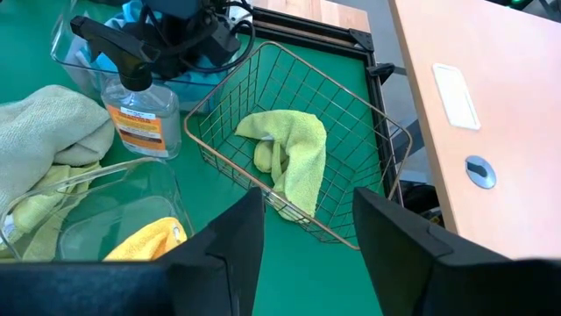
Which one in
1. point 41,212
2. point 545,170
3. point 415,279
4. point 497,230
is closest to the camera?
point 415,279

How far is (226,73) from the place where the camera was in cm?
45.7

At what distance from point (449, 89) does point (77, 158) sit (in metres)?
0.790

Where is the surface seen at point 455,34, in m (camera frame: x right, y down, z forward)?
(0.515, -0.363, 0.828)

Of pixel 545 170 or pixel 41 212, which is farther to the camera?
pixel 545 170

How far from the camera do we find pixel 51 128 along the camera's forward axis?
33.7cm

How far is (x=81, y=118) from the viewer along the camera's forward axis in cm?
36.6

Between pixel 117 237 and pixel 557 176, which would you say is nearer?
pixel 117 237

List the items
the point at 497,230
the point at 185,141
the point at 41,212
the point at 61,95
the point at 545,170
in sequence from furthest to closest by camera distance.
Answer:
the point at 545,170 > the point at 497,230 > the point at 185,141 > the point at 61,95 > the point at 41,212

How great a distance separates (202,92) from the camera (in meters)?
0.438

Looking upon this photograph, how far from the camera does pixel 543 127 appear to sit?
0.745m

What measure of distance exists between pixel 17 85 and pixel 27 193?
8.97 inches

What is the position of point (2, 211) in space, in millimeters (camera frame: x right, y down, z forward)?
(-307, 60, 311)

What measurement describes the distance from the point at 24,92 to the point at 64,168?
167mm

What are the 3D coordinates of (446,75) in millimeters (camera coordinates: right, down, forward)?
(429, -212, 726)

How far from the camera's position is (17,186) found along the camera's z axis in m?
0.322

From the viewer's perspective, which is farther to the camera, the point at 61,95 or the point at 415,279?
the point at 61,95

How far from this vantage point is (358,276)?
0.457 meters

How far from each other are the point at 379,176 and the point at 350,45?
1.125 ft

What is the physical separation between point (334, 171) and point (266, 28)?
35.5cm

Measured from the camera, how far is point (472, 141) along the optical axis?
64.7cm

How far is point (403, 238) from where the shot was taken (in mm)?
69

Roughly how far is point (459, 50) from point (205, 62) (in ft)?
2.461
